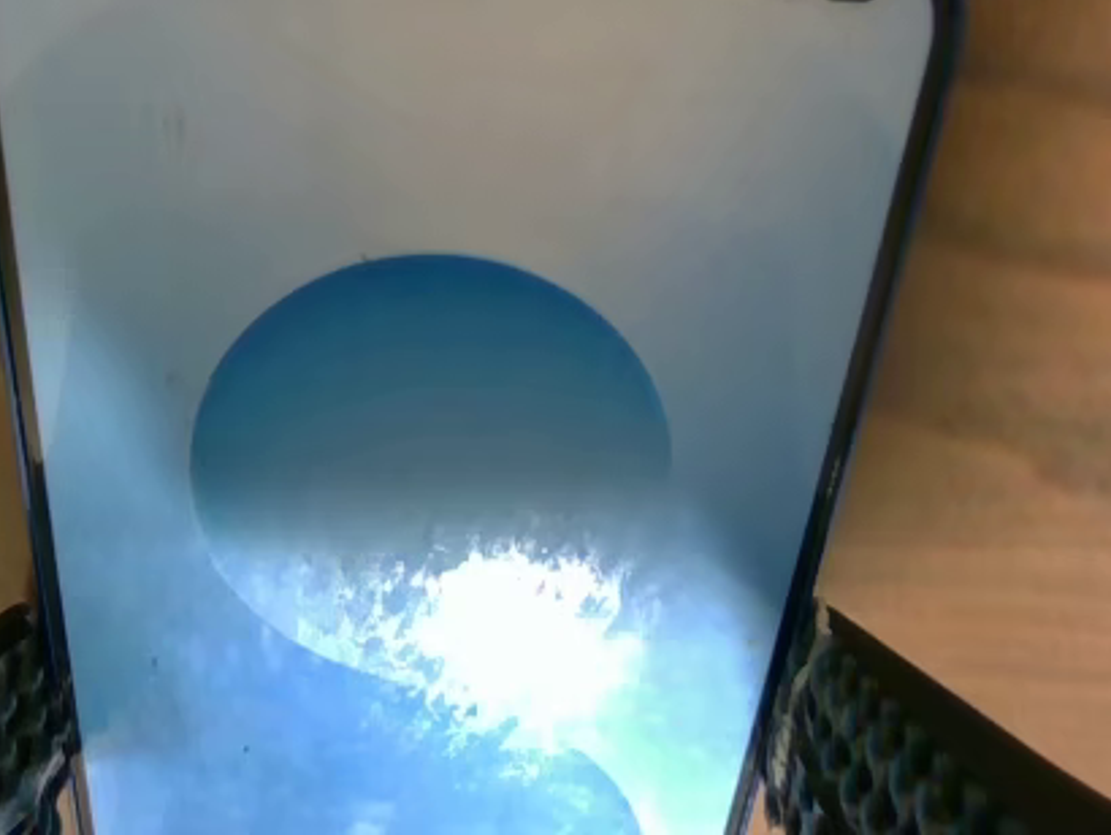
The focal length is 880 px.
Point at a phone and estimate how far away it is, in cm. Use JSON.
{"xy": [456, 145], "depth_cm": 6.4}
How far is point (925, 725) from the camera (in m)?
0.074
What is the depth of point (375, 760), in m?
0.089
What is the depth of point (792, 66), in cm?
6.2
